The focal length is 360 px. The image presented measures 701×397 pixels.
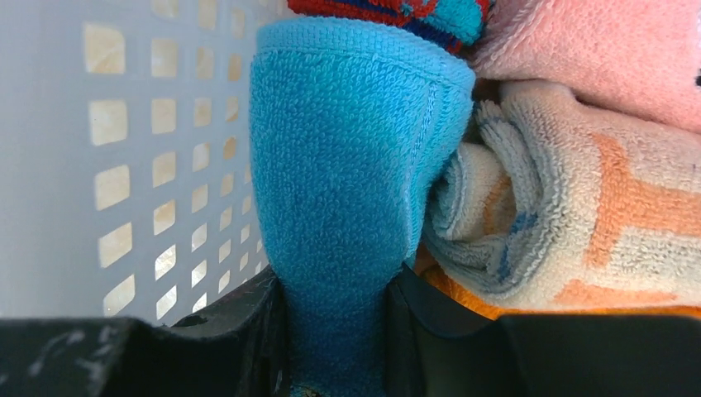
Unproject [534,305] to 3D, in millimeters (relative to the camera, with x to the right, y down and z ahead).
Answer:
(53, 30, 101)

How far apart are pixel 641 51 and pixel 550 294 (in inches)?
2.60

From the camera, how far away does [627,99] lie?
10.5cm

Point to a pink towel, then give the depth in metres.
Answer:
(595, 58), 0.093 metres

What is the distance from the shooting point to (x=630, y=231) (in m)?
0.091

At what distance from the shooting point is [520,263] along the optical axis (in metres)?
0.099

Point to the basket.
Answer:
[124, 149]

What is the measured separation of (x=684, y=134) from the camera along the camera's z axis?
0.350 ft

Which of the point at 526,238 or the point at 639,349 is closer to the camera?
the point at 639,349

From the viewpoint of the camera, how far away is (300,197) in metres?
0.090

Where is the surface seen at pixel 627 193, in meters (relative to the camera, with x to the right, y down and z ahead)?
(0.071, -0.002, 0.091)

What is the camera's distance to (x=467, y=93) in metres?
0.098

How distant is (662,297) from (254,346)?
0.374ft

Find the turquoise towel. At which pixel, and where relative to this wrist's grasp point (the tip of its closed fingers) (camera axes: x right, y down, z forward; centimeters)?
(347, 165), offset (0.3, -2.9, -6.2)

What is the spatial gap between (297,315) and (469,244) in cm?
6.0

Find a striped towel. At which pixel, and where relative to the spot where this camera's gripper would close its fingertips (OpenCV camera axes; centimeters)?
(579,231), offset (6.2, -1.3, -6.0)

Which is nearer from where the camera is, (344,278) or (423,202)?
(344,278)

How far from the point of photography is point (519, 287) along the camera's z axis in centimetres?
9.9

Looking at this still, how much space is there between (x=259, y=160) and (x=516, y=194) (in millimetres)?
72

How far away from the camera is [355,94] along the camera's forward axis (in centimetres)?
8.1
